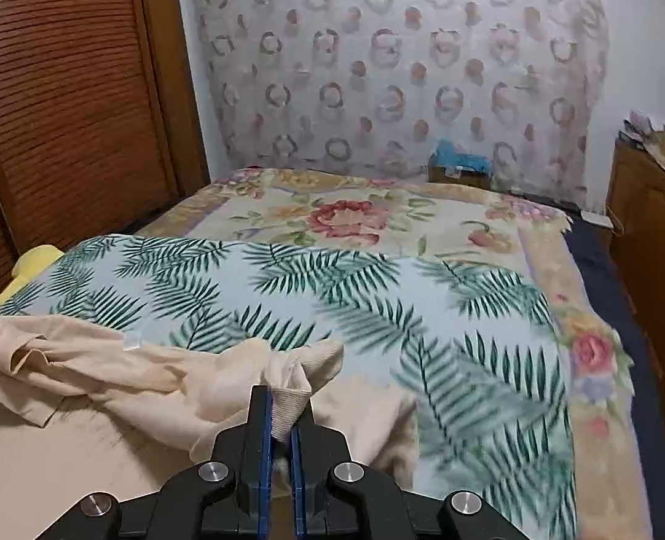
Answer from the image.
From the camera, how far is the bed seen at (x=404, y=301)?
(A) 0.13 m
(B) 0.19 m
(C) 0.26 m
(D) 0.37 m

(D) 0.37 m

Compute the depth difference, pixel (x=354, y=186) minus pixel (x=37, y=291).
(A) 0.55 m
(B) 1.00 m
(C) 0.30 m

(B) 1.00 m

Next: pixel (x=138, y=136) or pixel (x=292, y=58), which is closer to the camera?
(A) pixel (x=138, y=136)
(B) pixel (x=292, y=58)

(A) pixel (x=138, y=136)

